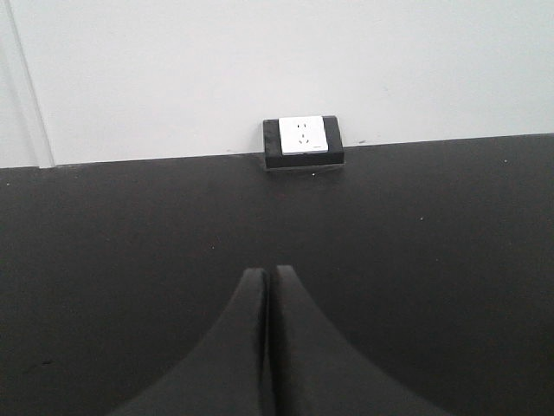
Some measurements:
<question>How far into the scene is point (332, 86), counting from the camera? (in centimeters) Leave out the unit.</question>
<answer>83.2</answer>
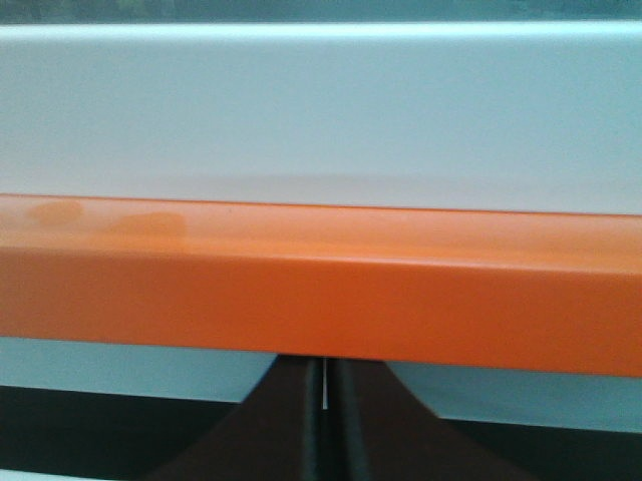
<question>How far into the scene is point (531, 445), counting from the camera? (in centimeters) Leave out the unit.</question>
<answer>16.0</answer>
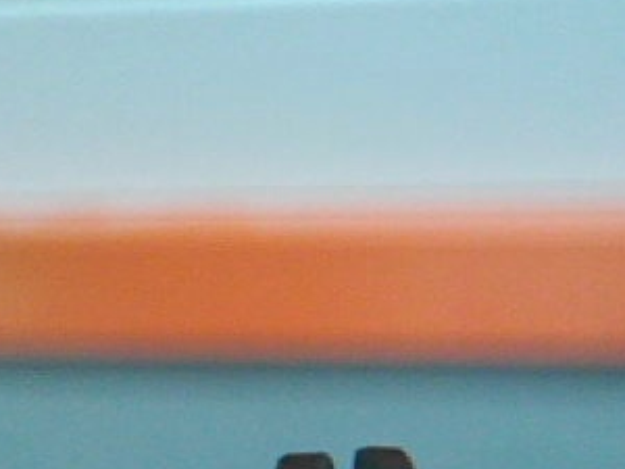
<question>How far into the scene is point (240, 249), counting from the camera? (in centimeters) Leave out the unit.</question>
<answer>46.8</answer>
